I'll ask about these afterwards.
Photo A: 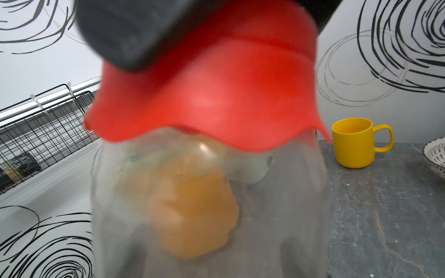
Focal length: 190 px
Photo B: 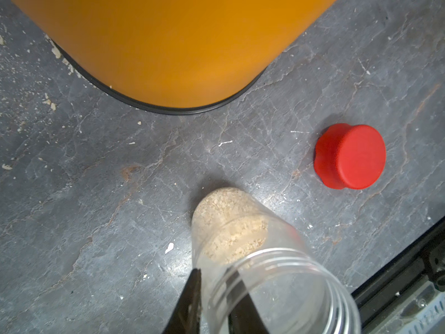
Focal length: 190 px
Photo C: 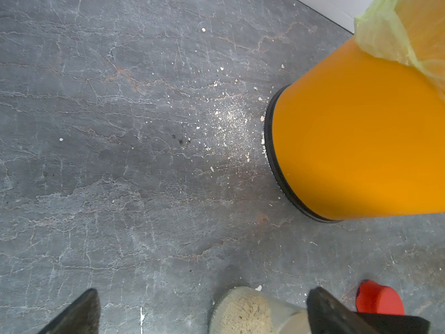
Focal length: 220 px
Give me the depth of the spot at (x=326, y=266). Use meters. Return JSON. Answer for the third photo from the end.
{"result_m": 0.335}
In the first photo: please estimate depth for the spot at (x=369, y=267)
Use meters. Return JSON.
{"result_m": 0.314}
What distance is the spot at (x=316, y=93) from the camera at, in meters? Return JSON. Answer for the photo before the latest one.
{"result_m": 0.220}
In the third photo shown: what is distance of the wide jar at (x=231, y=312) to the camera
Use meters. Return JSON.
{"result_m": 0.230}
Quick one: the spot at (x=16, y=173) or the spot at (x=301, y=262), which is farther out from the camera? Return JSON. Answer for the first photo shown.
{"result": "spot at (x=16, y=173)"}
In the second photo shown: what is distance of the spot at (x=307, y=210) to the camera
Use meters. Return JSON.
{"result_m": 0.229}
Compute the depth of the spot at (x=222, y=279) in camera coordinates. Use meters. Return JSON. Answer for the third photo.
{"result_m": 0.270}
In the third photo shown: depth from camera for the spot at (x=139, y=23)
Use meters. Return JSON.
{"result_m": 0.296}
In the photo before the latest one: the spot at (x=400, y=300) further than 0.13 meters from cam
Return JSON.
{"result": true}
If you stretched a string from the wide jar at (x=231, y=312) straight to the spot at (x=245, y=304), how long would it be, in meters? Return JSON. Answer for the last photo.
{"result_m": 0.016}
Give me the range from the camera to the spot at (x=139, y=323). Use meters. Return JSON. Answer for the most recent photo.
{"result_m": 0.218}
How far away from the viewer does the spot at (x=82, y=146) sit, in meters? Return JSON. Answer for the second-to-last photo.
{"result_m": 0.163}
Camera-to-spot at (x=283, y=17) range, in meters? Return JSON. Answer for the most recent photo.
{"result_m": 0.449}
